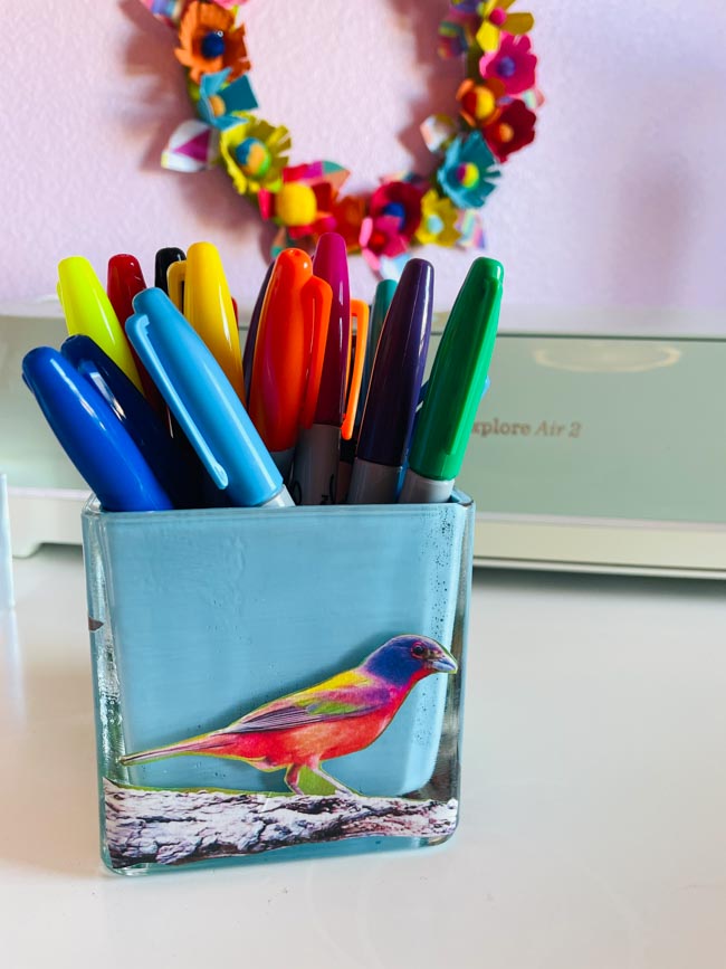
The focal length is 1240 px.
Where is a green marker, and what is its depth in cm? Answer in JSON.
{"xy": [455, 388], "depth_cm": 30.4}
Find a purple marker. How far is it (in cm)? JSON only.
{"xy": [333, 385], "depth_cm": 33.3}
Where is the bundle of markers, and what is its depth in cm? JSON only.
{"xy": [270, 393], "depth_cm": 32.4}
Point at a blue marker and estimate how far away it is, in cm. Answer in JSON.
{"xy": [204, 402], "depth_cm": 29.5}
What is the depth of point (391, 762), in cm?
32.9
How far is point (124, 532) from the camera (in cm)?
30.0
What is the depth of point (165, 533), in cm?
30.2
